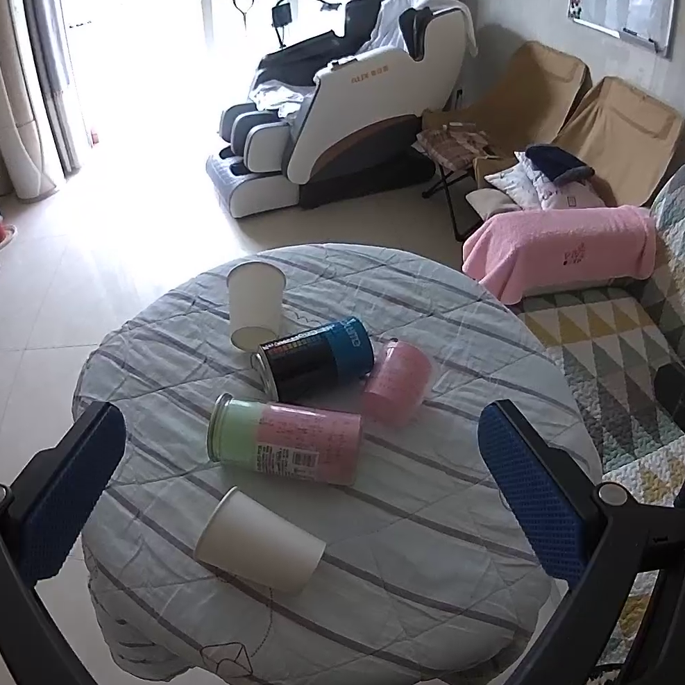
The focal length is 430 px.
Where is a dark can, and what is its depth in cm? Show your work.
Position in the image: (315, 356)
Endpoints: (263, 379), (371, 344)
Apparent span = √((371 − 263)² + (379 − 344)²) = 114 px
Real span ≈ 11.5 cm
Distance from the camera = focal length × real span / apparent span = 430 × 11.5 / 114 = 43.4 cm
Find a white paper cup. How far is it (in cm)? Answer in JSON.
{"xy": [259, 540], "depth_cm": 27.6}
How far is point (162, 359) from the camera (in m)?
0.481
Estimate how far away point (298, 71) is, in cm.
207.0
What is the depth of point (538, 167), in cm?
127.4
